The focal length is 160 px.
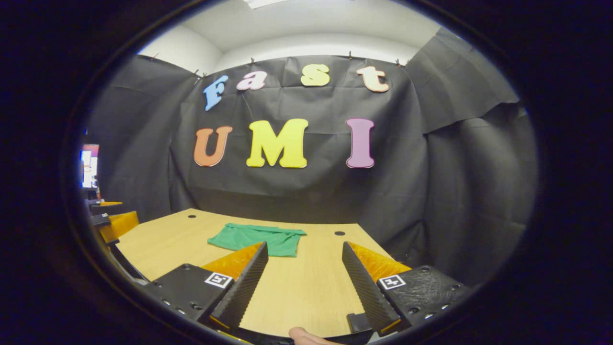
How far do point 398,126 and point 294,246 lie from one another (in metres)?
0.906

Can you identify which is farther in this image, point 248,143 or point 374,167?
point 248,143

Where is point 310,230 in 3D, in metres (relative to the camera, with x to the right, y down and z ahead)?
(0.011, 0.312, 0.753)

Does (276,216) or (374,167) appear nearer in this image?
(374,167)

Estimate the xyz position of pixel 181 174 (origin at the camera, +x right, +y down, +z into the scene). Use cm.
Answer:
(-90.6, -2.7, 82.4)

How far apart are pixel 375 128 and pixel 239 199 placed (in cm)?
90.7

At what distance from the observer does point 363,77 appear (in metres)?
0.794

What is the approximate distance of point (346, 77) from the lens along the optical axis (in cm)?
82.1

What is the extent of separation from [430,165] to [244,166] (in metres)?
1.077

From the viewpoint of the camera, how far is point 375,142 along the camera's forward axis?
761 millimetres

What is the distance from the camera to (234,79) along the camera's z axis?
0.889 metres

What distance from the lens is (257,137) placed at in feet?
2.785

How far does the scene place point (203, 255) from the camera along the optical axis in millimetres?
381

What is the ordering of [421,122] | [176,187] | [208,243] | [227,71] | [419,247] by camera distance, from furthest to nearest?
[227,71]
[176,187]
[421,122]
[419,247]
[208,243]

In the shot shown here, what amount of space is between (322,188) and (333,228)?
25.8 cm

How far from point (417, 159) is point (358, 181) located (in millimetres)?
390

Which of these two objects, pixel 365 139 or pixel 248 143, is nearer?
pixel 365 139

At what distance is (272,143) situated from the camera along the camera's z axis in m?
0.838

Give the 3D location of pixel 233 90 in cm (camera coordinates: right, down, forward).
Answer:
(-55.8, -74.5, 88.0)

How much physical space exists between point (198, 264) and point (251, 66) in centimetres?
148.3

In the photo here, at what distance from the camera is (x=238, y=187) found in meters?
0.836

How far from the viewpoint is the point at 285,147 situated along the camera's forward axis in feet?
2.718

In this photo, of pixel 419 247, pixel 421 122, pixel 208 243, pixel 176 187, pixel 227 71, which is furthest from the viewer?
pixel 227 71
